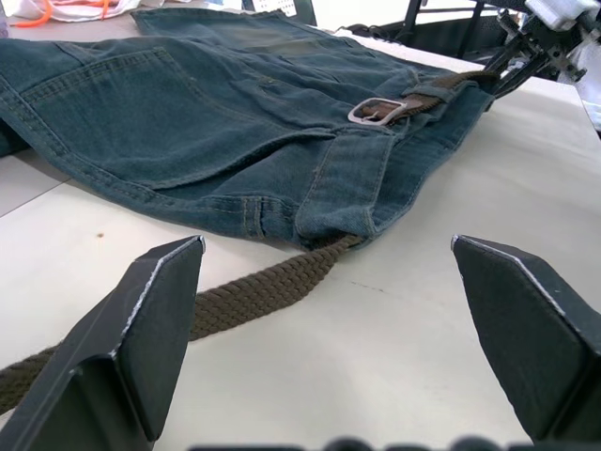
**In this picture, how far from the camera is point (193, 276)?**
3.7 inches.

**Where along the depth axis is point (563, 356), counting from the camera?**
2.4 inches.

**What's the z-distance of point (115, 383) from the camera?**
2.3 inches.

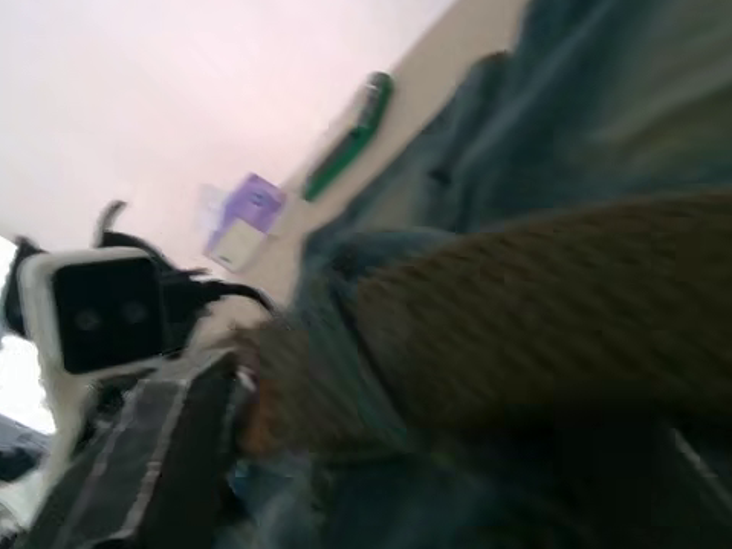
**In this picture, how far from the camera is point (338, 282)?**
3.7 inches.

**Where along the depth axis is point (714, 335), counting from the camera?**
2.6 inches.

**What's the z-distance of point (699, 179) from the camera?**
7.6 inches.

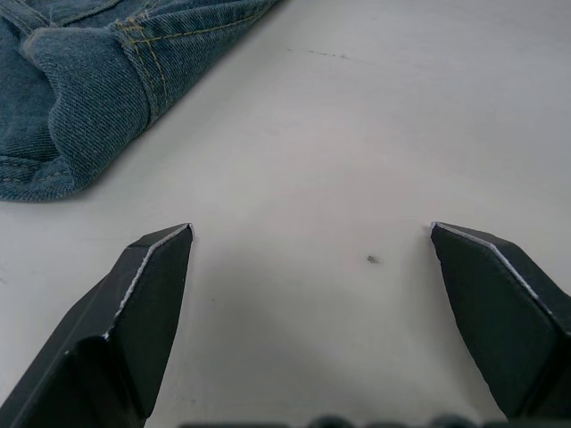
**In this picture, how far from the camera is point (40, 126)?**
4.9 inches.

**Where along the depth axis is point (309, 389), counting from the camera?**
3.5 inches.

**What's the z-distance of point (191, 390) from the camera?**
3.3 inches.

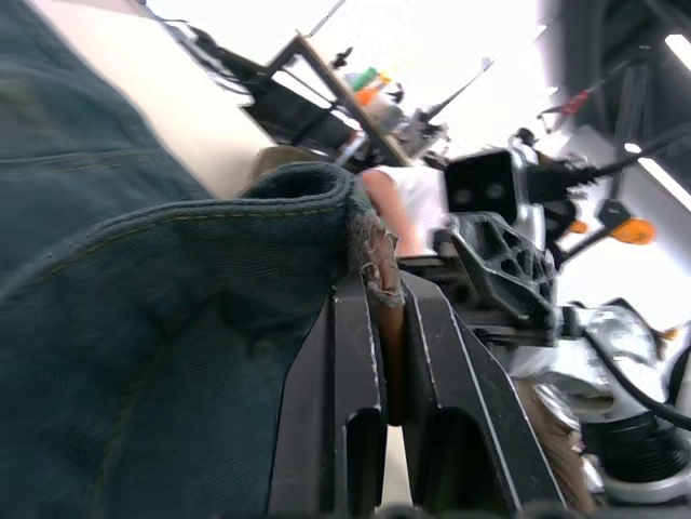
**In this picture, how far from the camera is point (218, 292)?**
4.6 inches.

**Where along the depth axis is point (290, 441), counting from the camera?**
2.3 inches.

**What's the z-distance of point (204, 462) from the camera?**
5.2 inches.

